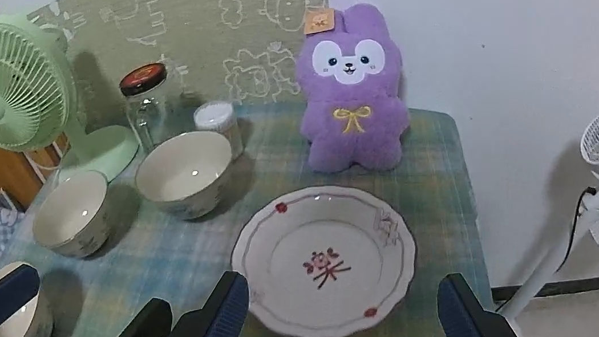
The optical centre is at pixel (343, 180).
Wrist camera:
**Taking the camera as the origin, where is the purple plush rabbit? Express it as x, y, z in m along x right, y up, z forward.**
[0.009, 0.146, 0.406]

